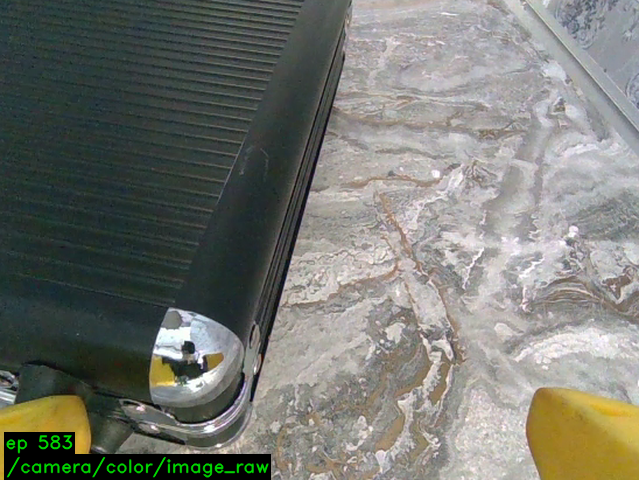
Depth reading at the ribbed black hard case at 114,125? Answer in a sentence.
In this image, the depth of the ribbed black hard case at 114,125 is roughly 4.8 inches.
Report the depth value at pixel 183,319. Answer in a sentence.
From where the picture was taken, pixel 183,319 is about 3.6 inches away.
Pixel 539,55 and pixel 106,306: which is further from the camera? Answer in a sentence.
As for pixel 539,55 and pixel 106,306, the farther away is pixel 539,55.
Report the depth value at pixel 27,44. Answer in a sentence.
Relative to the camera, pixel 27,44 sits at a depth of 5.6 inches.
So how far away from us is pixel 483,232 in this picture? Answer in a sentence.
The distance between the lens and pixel 483,232 is 7.7 inches.
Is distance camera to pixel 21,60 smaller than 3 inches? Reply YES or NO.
NO
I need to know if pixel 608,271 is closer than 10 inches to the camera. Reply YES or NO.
YES
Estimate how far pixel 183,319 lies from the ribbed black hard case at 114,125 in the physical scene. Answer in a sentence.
The distance from the ribbed black hard case at 114,125 to pixel 183,319 is 2.5 inches.
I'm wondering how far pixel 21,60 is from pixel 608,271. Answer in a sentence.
The distance separating pixel 608,271 and pixel 21,60 is roughly 9.0 inches.
